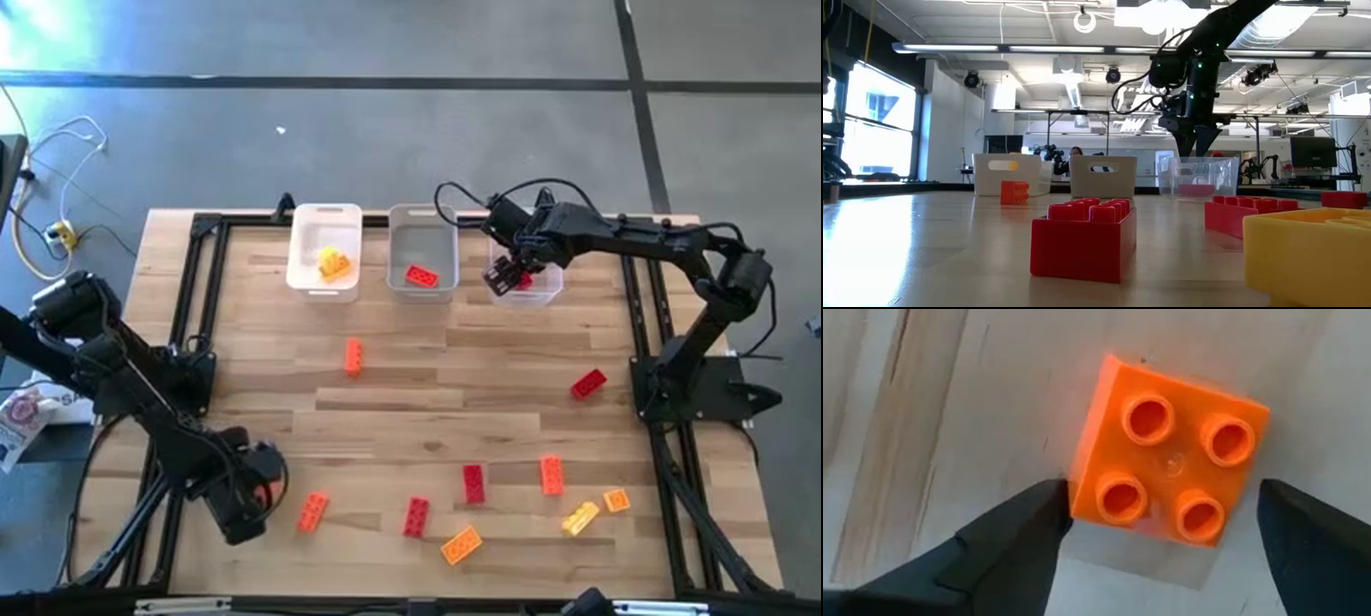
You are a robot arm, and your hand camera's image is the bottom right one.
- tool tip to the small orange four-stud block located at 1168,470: 22mm.
